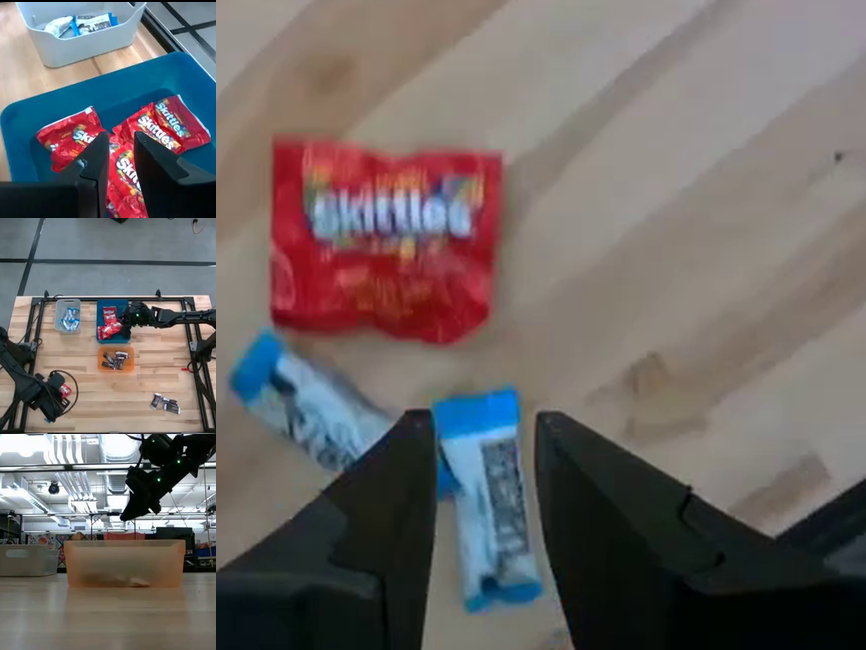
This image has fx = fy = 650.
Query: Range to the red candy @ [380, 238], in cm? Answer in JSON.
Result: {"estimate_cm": 22.4}
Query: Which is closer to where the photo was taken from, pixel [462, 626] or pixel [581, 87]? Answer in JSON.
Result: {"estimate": "pixel [581, 87]"}
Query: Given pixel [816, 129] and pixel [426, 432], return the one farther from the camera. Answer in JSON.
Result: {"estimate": "pixel [816, 129]"}
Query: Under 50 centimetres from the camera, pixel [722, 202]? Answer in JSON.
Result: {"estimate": true}
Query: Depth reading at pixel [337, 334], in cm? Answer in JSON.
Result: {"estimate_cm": 24.3}
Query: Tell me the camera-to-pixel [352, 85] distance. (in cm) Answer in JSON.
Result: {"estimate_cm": 22.2}
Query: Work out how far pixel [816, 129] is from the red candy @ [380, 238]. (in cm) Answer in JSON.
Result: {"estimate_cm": 16.0}
